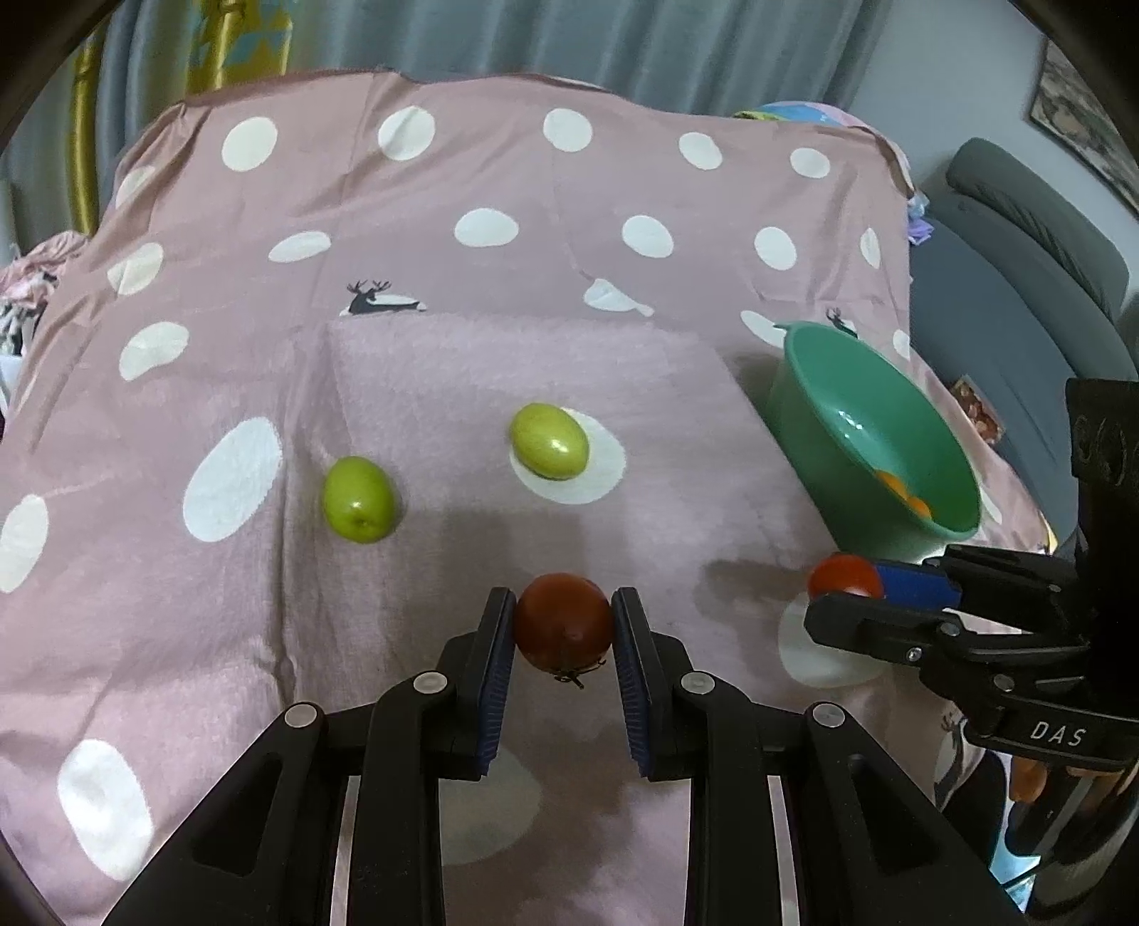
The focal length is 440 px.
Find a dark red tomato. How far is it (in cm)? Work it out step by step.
Position in the image: (563, 622)
Endpoints: (519, 599), (608, 650)
Apparent size = √((608 − 519)² + (650 − 599)²) = 103 px
True size ≈ 2.7 cm
Depth = focal length × true size ÷ apparent size = 440 × 2.7 ÷ 103 = 11.5 cm
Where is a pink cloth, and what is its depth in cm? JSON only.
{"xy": [442, 236], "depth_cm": 39.3}
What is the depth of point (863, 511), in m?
0.210
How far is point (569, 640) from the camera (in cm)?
10.4
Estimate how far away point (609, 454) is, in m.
0.257
